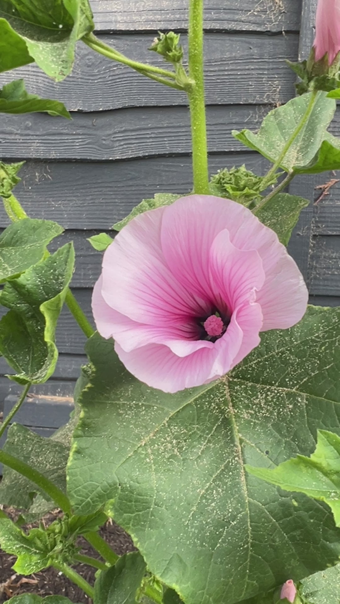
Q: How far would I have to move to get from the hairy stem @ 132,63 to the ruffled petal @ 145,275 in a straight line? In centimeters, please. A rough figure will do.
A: 10 cm
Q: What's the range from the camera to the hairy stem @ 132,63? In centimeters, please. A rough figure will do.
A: 33 cm
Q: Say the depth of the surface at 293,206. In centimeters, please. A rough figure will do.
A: 42 cm
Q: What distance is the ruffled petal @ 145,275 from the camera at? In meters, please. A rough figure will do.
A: 0.32 m
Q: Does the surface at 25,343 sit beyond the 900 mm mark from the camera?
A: Nope
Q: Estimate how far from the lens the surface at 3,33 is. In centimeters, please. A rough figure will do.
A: 30 cm
